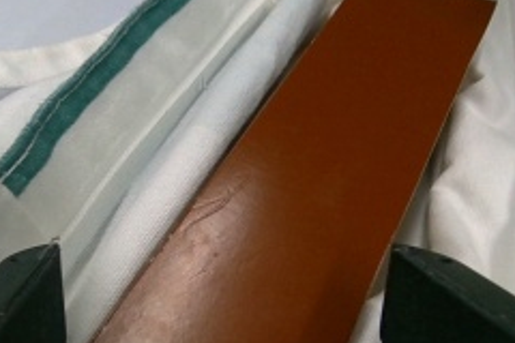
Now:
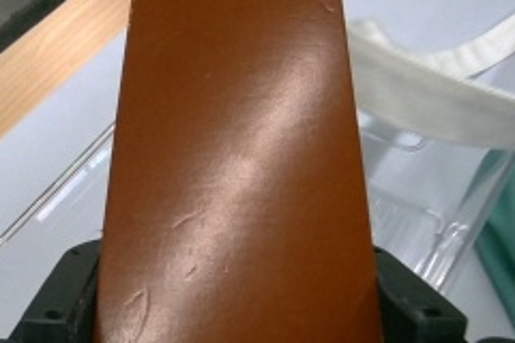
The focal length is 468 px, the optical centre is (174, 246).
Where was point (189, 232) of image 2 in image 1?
moved
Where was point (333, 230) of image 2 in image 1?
moved
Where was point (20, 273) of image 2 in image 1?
out of view
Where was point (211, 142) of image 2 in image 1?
out of view
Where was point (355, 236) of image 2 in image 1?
moved
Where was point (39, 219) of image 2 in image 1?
out of view
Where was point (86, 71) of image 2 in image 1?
out of view
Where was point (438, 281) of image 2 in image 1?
out of view
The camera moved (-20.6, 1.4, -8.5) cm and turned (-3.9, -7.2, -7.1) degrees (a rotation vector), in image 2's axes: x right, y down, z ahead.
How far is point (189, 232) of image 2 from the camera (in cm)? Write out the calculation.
Same point in image 1: it moved, so can't triangulate
Depth by eye ≈ 8.5 cm
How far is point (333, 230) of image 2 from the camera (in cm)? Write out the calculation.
Same point in image 1: it moved, so can't triangulate
Depth by eye ≈ 8.5 cm
